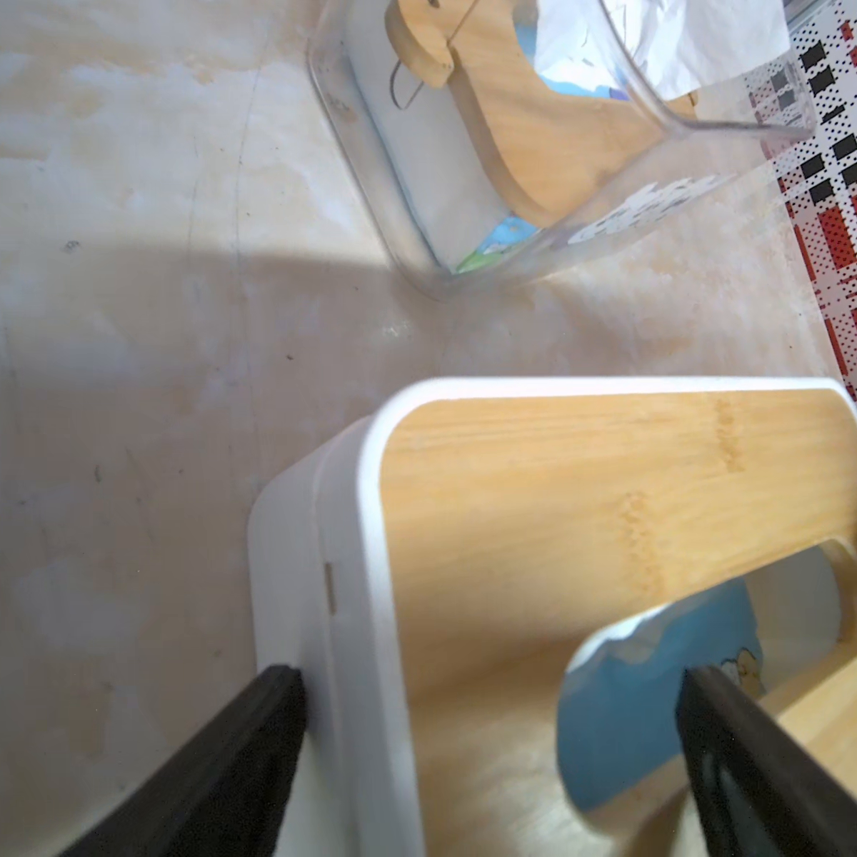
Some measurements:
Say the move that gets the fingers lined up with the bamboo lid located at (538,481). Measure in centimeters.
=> 0.9 centimeters to the right and 3.9 centimeters up should do it.
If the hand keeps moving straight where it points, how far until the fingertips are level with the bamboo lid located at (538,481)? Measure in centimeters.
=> Looks like 1.3 centimeters.
